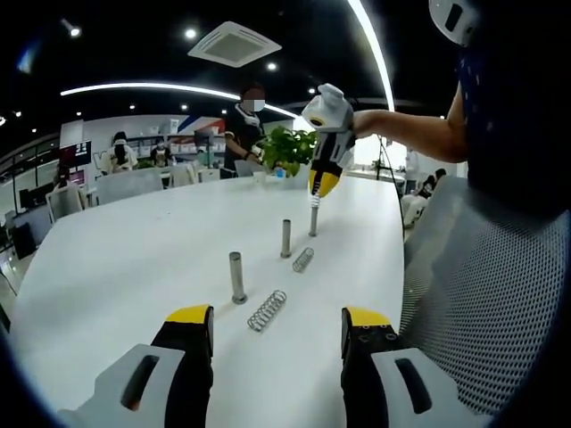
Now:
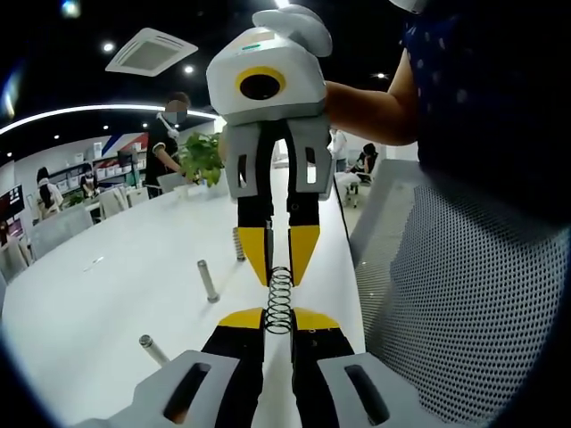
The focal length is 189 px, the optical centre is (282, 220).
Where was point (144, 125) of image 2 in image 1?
[223, 111]
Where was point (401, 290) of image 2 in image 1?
[436, 286]
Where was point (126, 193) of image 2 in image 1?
[198, 171]
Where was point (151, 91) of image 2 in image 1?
[231, 81]
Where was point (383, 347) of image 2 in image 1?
[410, 334]
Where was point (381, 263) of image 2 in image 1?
[425, 265]
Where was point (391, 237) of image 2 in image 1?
[438, 244]
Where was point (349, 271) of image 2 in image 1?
[398, 267]
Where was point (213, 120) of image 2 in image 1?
[293, 119]
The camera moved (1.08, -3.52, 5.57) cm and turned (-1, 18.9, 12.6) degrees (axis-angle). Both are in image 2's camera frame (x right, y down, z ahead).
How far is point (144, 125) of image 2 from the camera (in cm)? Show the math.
In image 1: (223, 111)
Lens distortion: too large to triangulate
Depth ≈ 341.9 cm
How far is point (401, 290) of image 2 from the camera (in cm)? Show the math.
In image 1: (436, 286)
Lens distortion: too large to triangulate
Depth ≈ 16.9 cm
